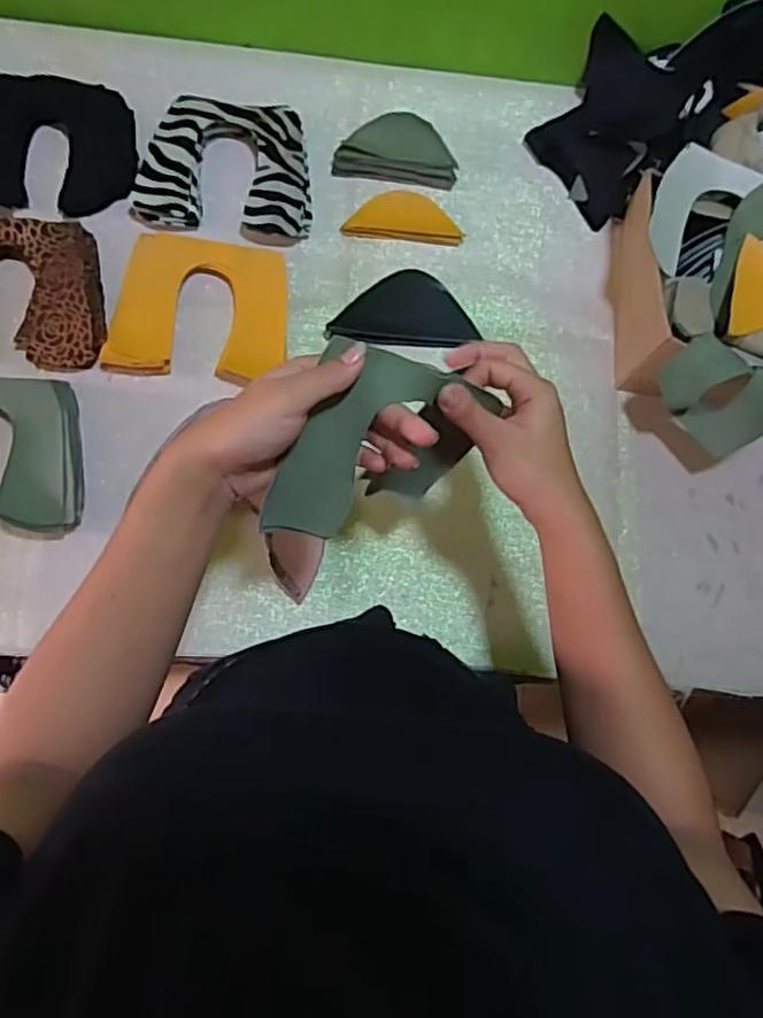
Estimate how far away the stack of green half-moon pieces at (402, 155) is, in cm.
65.5
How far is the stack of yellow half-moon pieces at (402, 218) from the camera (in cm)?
65.0
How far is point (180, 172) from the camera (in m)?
0.62
